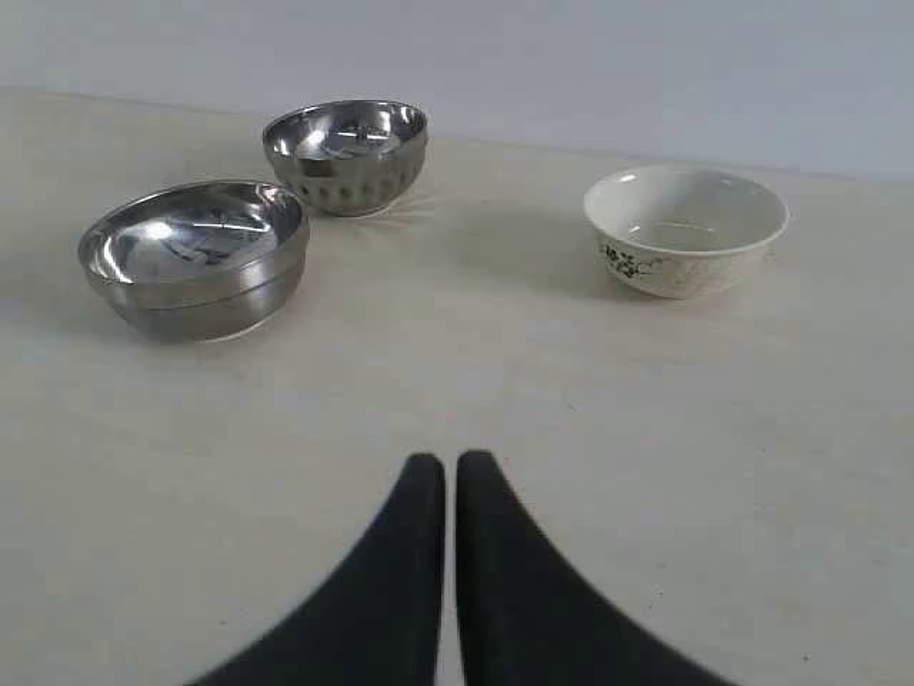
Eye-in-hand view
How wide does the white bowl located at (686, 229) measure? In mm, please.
Around 109 millimetres, I'd say.

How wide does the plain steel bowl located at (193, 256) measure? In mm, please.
Around 131 millimetres, I'd say.

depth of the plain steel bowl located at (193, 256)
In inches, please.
Estimated at 18.9 inches.

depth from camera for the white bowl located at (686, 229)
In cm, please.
It's roughly 51.4 centimetres from the lens.

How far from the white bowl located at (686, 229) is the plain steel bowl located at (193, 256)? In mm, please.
Around 348 millimetres.

